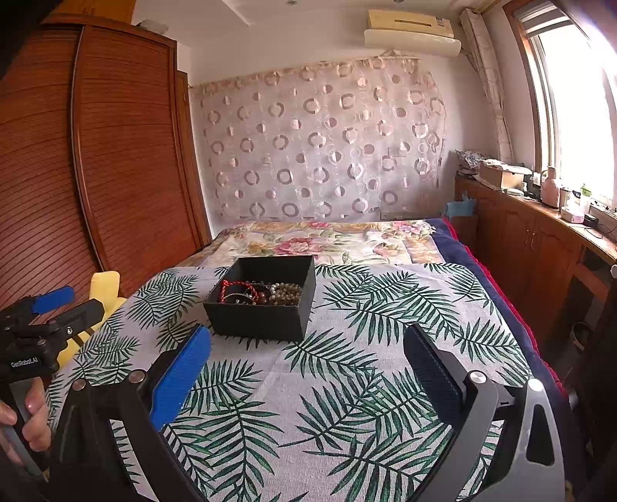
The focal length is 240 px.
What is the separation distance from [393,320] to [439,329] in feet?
0.209

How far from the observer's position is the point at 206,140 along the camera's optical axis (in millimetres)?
1988

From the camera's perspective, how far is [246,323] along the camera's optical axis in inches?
11.07

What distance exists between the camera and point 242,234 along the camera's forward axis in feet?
4.626

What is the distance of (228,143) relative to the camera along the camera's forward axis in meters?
1.987

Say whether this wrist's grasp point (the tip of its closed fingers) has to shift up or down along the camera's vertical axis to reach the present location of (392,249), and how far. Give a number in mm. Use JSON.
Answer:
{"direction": "up", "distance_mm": 90}

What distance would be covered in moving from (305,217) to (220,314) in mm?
2008

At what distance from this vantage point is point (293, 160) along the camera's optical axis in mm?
2001

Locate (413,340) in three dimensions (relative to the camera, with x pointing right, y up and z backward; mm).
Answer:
(47, -35, -93)

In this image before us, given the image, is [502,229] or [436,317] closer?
[436,317]

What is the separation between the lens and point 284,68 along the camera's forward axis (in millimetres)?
1609

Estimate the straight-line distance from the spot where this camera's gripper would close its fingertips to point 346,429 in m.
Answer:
0.127

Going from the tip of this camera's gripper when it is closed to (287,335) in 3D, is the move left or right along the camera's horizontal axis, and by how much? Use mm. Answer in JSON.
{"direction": "left", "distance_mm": 26}

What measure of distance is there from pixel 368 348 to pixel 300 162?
200.4 cm

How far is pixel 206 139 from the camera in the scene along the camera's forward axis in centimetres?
198.6

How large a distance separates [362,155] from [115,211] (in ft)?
6.122

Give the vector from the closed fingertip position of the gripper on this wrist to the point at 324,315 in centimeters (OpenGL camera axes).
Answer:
(2.2, -4.0, -19.3)

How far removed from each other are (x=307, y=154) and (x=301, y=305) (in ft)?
6.401

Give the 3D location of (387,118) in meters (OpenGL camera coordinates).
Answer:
(0.688, 1.218, -1.691)

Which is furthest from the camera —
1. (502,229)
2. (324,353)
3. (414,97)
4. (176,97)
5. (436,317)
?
(414,97)

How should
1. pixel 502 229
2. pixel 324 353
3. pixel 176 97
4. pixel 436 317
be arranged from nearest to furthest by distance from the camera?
1. pixel 324 353
2. pixel 436 317
3. pixel 176 97
4. pixel 502 229

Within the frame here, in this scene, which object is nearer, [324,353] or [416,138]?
[324,353]

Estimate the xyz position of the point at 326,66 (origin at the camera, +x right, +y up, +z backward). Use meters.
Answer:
(0.165, 1.694, -1.556)

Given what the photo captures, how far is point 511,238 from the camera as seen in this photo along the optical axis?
108.6cm

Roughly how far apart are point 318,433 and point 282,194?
2.145 m

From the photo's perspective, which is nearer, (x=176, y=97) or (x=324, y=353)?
(x=324, y=353)

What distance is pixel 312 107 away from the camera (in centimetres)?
175.8
